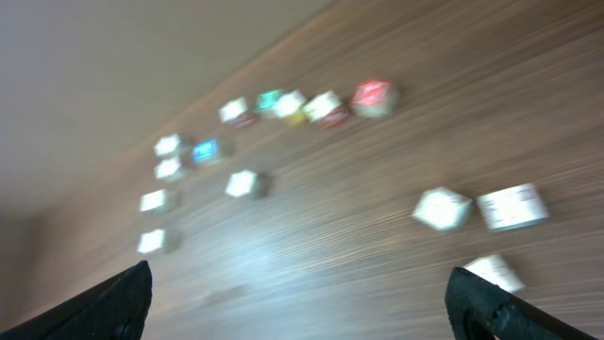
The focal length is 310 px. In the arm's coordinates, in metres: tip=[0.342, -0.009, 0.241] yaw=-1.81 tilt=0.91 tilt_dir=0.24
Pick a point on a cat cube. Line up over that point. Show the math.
Cat cube: pixel (512, 208)
Going straight down, the gripper lands at: (430, 281)
Offset right in the image ≈ 0.078 m
Offset up in the image ≈ 0.058 m
Image right, in the arm's axes = (cos(yaw), sin(yaw)) = (cos(-1.81), sin(-1.81)) = (-0.237, -0.972)
Image up, in the arm's axes = (-sin(yaw), cos(yaw)) = (0.972, -0.237)
Move = offset right × image right + offset up × image up = 0.078 × (-0.237, -0.972) + 0.058 × (0.972, -0.237) = (0.038, -0.090) m
Target = tip + move = (0.342, -0.009) + (0.038, -0.090) = (0.380, -0.099) m
Distance to move = √(0.038² + (-0.090)²) = 0.098 m
Lined up already (within 0.02 m)? 0.098 ≥ 0.02, so no
